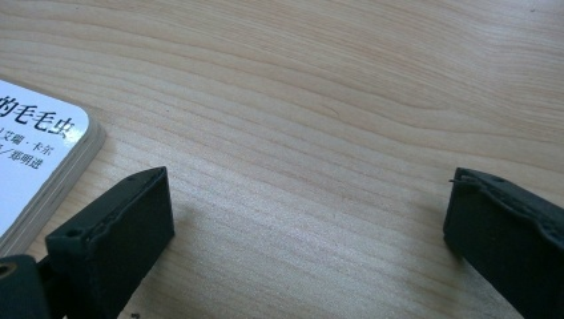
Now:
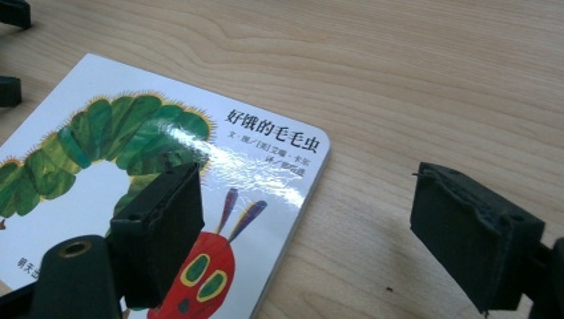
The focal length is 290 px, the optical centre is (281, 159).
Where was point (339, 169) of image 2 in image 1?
[112, 160]
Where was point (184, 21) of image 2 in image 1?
out of view
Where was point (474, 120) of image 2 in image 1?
[279, 98]
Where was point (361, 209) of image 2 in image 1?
hidden
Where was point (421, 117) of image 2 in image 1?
[222, 96]
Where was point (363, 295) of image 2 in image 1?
out of view
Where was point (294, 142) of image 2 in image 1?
[39, 125]
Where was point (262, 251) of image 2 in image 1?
out of view
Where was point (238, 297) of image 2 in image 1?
out of view
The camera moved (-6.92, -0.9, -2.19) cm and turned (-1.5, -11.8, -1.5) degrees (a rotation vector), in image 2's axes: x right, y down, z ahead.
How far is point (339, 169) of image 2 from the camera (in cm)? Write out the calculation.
Same point in image 1: (112, 160)
Lens distortion: small
Without the rotation = (112, 160) rotated by (1.5, 11.8, 1.5) degrees = (184, 149)
Disparity in x = 184 − 339 = -155 px
Pixels from centre = 184 − 281 = -97 px
Depth = (focal length × move right − pixels from centre × move ahead) / disparity = (290 × (-6.92) − (-97) × (-2.19)) / (-155) = (-2006.8 − 212.43) / (-155) = -2219.23 / (-155) = 14.3 cm
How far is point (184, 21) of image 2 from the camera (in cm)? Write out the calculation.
Same point in image 1: out of view, so can't triangulate
Depth ≈ 21.6 cm
